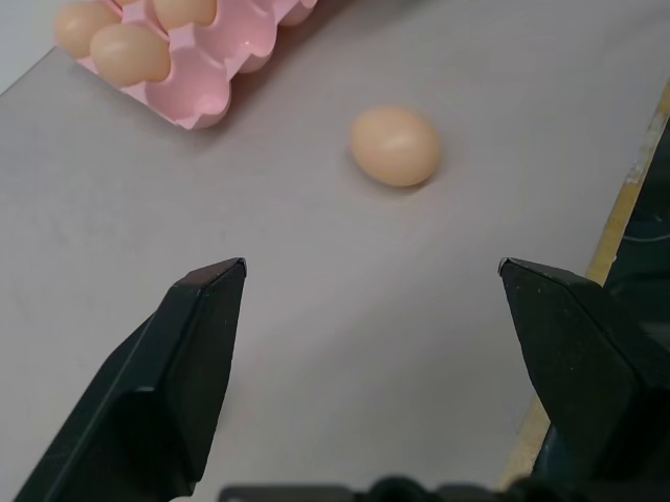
Question: How far should the jaws open to grab the tan egg at (396, 145) (mm)? Return JSON.
Answer: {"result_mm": 44}

Question: What's the distance to the tan egg at (396, 145) from the camera position (mm)? Return JSON.
Answer: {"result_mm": 194}

